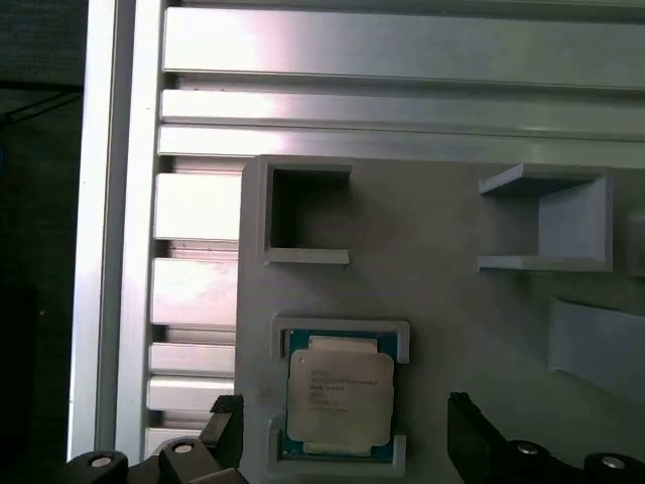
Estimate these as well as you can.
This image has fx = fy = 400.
The offset in depth of the point at 44,22 relative to the slatted table near 191,206 is 87.9 centimeters.
Measured from the camera, the cpu near 340,394 is 16.2 centimeters away.
The straight-line distance between the cpu near 340,394 and the slatted table near 191,206 is 10.7 centimeters.
The estimated distance from the gray fixture plate near 443,291 to the point at 341,168 is 7.5 centimeters.
From the look of it, the point at 190,217 is 18.7 centimeters from the camera.
Looking through the camera, the gray fixture plate near 443,291 is about 17.9 centimeters away.
Taking depth into account, the point at 190,217 and the point at 283,246 are 4.8 centimeters apart.
